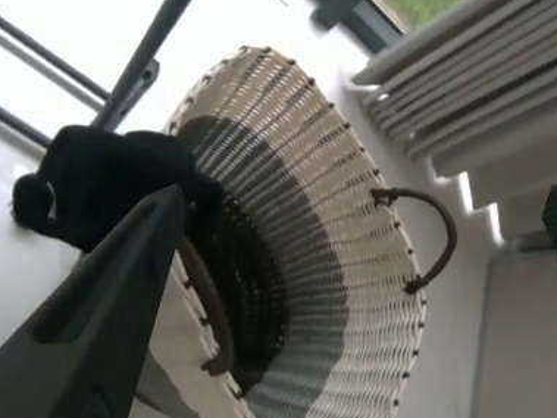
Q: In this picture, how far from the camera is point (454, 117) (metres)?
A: roughly 1.204 m
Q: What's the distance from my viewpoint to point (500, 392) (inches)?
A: roughly 46.1 in
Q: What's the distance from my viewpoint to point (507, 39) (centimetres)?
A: roughly 96.6 cm
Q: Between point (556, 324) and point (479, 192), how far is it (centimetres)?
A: roughly 42.3 cm
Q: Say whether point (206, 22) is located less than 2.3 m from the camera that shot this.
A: yes
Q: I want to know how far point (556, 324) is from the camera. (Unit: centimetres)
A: roughly 113.5 cm
